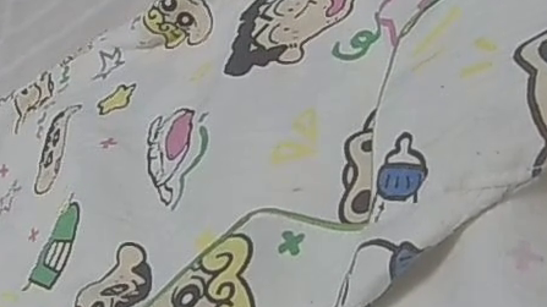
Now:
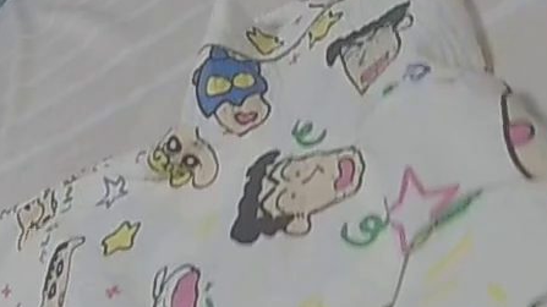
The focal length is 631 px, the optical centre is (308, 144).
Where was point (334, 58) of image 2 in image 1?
out of view
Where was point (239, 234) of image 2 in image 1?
[232, 68]
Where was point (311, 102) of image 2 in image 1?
out of view
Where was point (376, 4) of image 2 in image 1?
out of view
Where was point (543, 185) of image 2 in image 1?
out of view
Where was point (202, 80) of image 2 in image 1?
out of view
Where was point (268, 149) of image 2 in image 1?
out of view
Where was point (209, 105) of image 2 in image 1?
out of view
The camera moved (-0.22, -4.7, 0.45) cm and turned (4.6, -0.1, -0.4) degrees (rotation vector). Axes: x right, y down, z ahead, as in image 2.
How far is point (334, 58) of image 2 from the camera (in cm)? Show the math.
Same point in image 1: out of view, so can't triangulate
Estimated depth ≈ 27.3 cm
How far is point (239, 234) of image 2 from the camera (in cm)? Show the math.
Same point in image 1: (232, 68)
Lens distortion: small
With the camera's turn undone = (232, 68) rotated by (-4.6, 0.1, 0.4) degrees = (234, 119)
Shift in y = 119 - 234 = -115 px
Pixels from centre = 119 - 144 = -25 px
Depth = (focal length · move down - pixels from centre · move ahead) / shift = (631 · (-4.7) - (-25) · 0.45) / (-115) = (-2965.7 - (-11.25)) / (-115) = -2954.45 / (-115) = 25.7 cm
